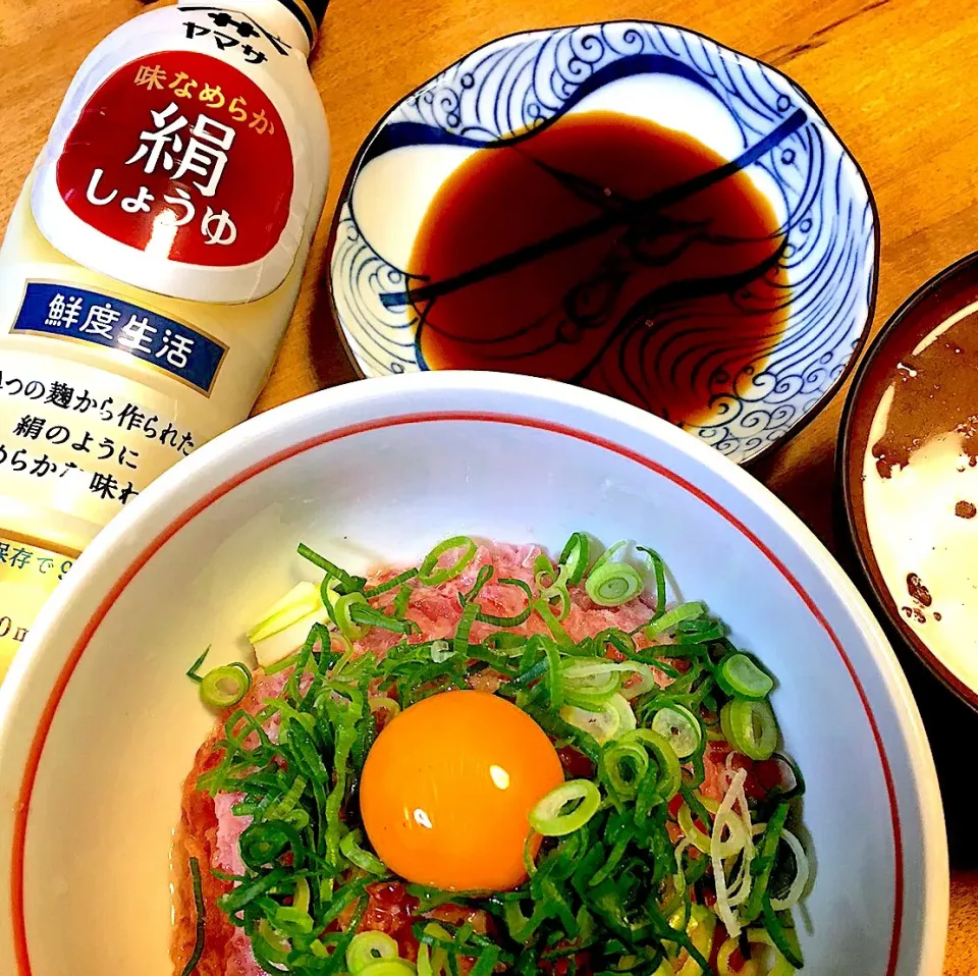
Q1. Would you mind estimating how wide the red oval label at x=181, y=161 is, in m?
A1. 0.050 m

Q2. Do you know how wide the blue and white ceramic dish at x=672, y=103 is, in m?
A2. 0.129 m

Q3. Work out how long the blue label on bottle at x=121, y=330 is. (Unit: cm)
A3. 4.4 cm

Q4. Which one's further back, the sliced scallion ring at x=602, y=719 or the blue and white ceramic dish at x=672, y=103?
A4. the blue and white ceramic dish

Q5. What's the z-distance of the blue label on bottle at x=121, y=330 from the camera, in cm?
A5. 30.4 cm

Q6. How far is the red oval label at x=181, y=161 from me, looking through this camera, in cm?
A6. 30.9 cm

